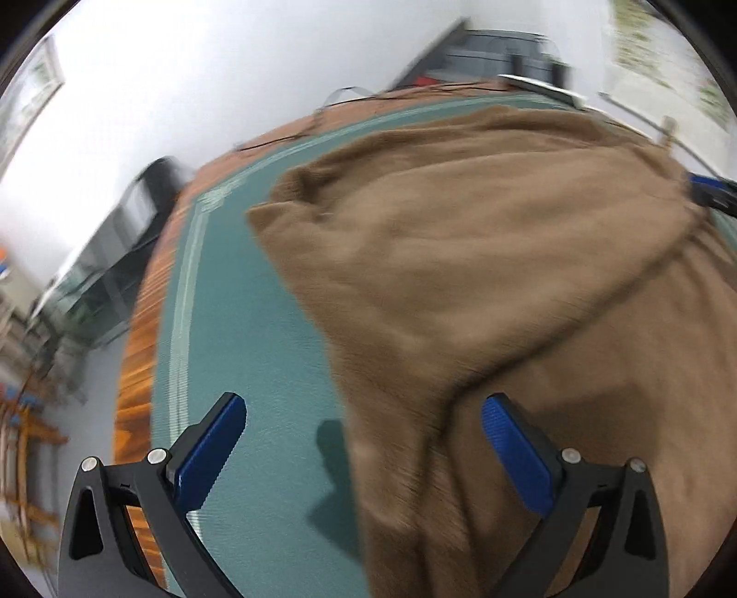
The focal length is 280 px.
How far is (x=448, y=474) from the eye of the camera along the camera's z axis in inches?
4.23

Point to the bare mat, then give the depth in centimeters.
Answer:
[240, 322], 20.5 centimeters

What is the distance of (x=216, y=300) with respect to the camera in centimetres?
22.9

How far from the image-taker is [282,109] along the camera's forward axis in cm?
143.7

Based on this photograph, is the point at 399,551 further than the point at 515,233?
No

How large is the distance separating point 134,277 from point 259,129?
1488 mm

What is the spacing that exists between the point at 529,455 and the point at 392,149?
0.293 meters

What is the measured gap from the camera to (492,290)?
0.138m

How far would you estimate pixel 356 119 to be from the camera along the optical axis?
1.448 feet

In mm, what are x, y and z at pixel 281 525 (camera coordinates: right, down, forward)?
(-44, 114, 115)

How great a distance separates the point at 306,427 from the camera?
0.482 ft

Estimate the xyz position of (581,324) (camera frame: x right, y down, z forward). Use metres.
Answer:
(0.114, 0.006, 0.116)

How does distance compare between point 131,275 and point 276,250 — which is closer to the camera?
point 276,250

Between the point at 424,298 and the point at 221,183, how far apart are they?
0.441 metres

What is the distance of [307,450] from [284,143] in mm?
511

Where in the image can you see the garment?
(484,258)

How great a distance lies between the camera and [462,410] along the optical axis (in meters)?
0.121

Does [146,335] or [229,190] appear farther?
[229,190]

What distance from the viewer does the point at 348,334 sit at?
0.472 ft
